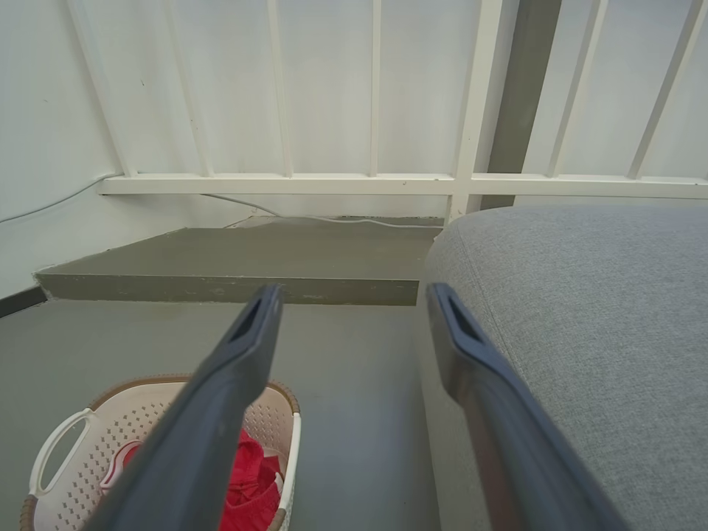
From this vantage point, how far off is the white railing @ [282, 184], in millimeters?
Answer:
835 mm or so.
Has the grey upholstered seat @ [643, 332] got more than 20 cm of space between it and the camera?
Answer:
Yes.
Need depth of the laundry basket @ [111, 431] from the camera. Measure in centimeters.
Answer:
47.7 cm or so.
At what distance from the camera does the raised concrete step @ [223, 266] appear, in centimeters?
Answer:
85.8 cm from the camera.
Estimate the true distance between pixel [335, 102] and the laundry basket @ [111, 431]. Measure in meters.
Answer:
That's roughly 0.883 m.
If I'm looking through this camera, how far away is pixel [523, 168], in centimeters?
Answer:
100.1 cm or so.
